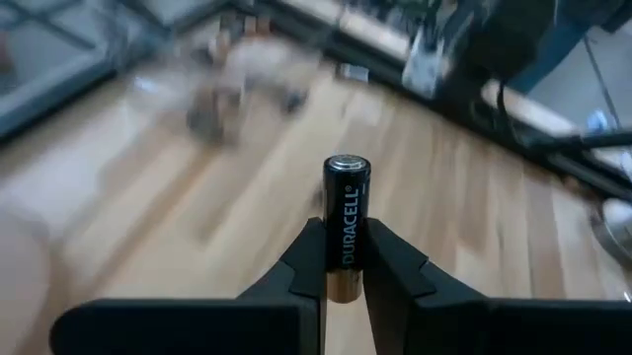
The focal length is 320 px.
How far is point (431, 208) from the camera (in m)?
0.366
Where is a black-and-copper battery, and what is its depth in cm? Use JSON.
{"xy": [348, 168], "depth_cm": 9.1}
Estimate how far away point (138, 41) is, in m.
0.364
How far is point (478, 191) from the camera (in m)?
0.405
